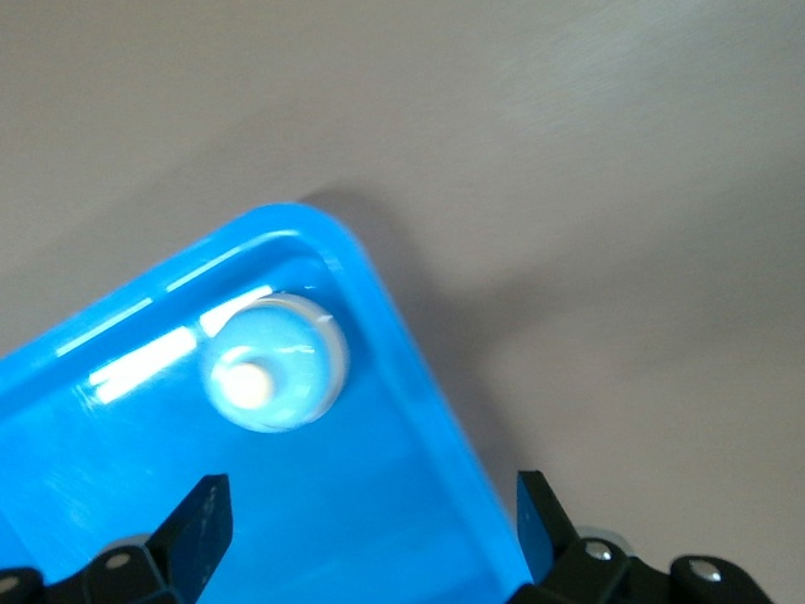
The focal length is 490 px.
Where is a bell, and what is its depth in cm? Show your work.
Pixel: (274, 363)
Edges: (226, 417), (329, 313)
Span in the image = sqrt((329 - 226)**2 + (417 - 313)**2) = 146 px
True span ~ 6.4 cm
Distance from the camera = focal length * true span / span in the image = 490 * 6.4 / 146 = 21.5 cm
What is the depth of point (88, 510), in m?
0.270
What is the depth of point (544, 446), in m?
0.235
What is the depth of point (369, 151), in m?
0.220
